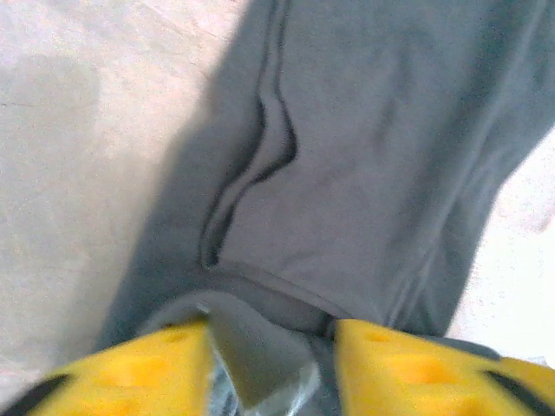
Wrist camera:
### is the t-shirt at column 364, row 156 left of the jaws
No

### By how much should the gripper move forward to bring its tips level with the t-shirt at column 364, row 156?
11.1 cm

